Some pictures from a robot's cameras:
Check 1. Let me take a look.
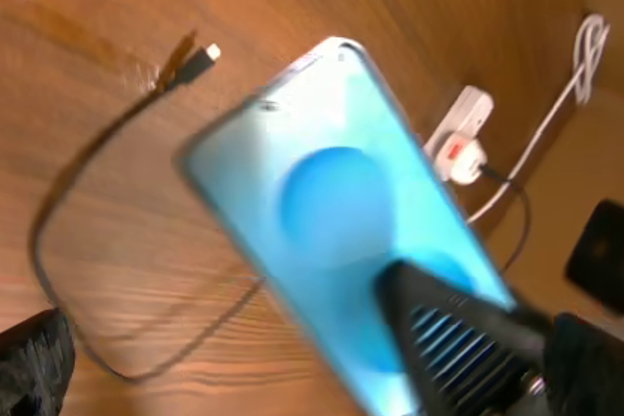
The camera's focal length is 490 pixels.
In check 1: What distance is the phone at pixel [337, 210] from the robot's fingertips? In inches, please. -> That's about 2.9 inches.
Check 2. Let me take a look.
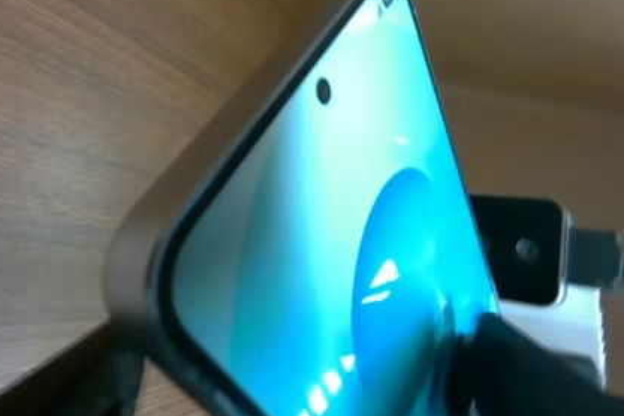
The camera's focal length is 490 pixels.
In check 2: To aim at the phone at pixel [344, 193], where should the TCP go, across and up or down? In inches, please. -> The offset is 0.2 inches right and 1.5 inches up.
